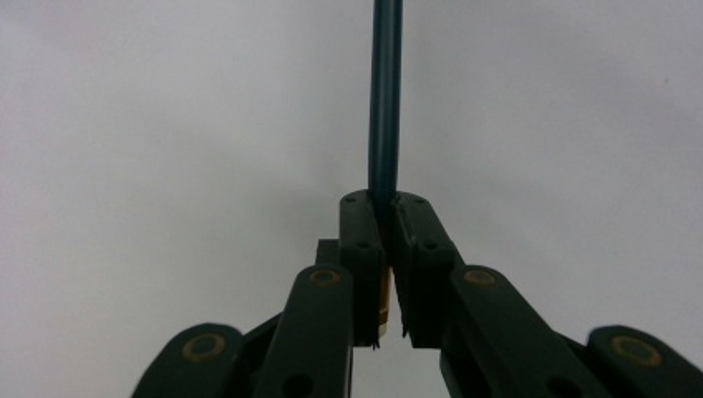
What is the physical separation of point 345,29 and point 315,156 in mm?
45

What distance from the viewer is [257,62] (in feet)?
0.41

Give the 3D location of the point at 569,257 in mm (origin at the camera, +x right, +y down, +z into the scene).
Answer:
(91, 25, 148)

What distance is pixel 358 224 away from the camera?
0.08m

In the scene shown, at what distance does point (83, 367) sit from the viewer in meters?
0.16

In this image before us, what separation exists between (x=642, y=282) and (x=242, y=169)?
0.17 meters

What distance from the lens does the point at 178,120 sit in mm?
130

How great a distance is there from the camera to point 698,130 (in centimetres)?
13.4

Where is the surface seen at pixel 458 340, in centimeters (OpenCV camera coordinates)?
(2.0, 2.7, 6.7)

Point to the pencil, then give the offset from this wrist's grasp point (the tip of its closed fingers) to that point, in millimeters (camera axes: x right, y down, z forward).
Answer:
(385,100), offset (0, -30, -25)

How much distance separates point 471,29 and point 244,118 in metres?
0.09

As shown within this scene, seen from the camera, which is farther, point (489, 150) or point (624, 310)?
point (624, 310)

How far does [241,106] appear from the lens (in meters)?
0.13

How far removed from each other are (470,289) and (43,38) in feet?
0.51

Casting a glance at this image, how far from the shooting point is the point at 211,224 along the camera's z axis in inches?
5.56

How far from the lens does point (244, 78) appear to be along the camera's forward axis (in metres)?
0.13
